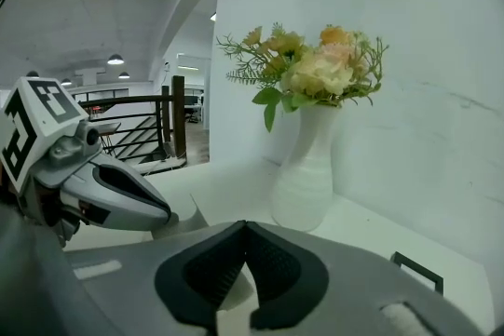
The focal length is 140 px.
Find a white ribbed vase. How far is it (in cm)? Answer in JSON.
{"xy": [303, 190], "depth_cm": 17.6}
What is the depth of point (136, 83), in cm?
472.6
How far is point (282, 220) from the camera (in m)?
0.208
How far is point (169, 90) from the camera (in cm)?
250.2
